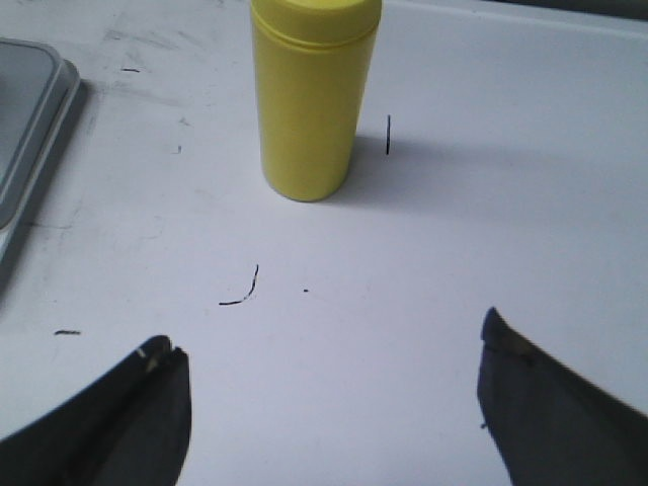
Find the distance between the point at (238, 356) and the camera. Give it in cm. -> 30.5 cm
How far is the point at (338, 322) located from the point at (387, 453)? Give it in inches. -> 3.1 in
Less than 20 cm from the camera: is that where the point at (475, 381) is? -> no
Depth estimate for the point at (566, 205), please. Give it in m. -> 0.371 m
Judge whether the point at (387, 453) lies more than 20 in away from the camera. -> no
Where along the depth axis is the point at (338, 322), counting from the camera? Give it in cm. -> 31.9 cm
